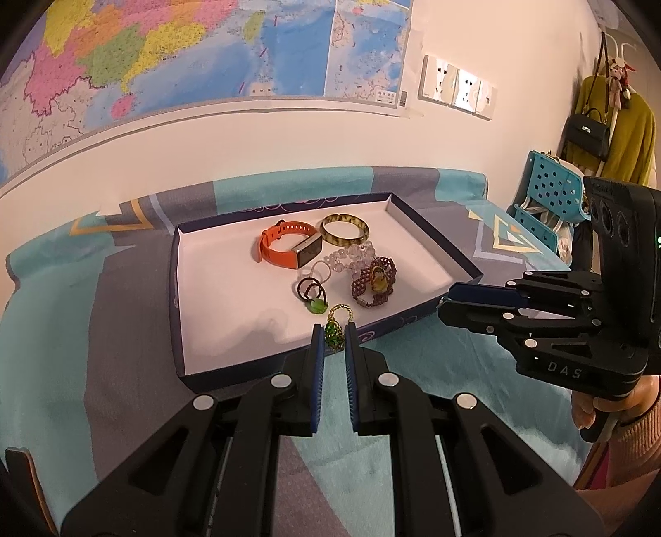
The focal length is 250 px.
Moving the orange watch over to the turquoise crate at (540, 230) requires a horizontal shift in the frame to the right.
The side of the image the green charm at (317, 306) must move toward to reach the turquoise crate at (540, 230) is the right.
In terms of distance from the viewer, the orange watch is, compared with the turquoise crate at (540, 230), closer.
